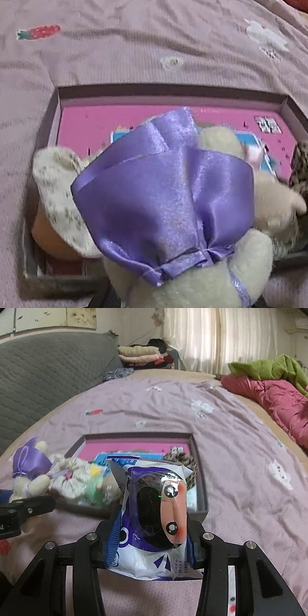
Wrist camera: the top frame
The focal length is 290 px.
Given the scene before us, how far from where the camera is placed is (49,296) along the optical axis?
0.593 ft

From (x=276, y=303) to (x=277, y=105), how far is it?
0.270 metres

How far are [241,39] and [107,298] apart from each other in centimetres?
53.1

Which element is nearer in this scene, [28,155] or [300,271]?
[300,271]

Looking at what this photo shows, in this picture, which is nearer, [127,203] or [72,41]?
[127,203]

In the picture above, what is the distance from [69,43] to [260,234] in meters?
0.428

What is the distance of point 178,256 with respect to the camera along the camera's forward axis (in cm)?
7.4

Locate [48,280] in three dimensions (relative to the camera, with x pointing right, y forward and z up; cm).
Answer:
(-7.1, 16.8, -7.9)

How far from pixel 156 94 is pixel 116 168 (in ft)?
0.917

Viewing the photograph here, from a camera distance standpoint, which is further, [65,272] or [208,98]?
[208,98]

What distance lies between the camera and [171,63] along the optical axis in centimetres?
41.4

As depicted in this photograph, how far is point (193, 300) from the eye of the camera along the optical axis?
0.075 meters

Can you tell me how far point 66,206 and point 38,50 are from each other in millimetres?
337

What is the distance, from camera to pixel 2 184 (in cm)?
25.1

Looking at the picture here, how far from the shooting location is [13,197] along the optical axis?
0.245 m

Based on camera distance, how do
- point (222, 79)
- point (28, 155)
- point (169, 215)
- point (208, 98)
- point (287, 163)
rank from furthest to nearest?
point (222, 79) → point (208, 98) → point (287, 163) → point (28, 155) → point (169, 215)

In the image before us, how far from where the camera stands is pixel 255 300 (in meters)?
0.086

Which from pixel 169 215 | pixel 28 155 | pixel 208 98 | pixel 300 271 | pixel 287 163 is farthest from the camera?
pixel 208 98

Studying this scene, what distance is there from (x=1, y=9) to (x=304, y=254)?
26.94 inches

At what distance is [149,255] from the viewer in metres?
0.074

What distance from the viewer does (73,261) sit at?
0.190 metres

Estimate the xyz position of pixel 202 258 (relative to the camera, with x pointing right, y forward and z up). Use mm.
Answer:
(13, 75, -29)

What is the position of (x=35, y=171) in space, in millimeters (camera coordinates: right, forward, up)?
(-77, 179, -9)
